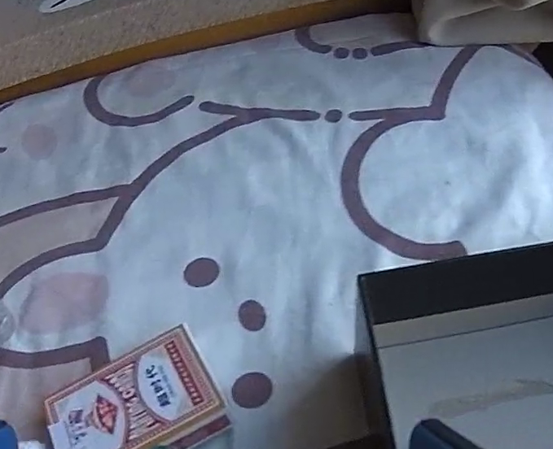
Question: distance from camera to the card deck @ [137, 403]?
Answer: It's about 0.280 metres away.

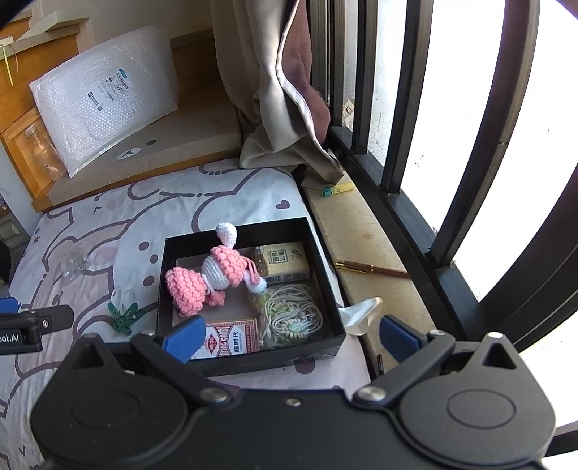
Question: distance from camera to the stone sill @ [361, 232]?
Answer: It's about 0.503 metres away.

